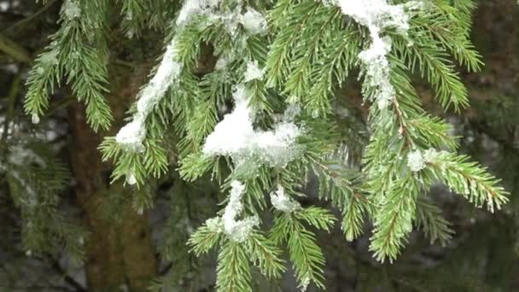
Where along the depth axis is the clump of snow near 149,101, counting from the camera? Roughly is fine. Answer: approximately 93 cm
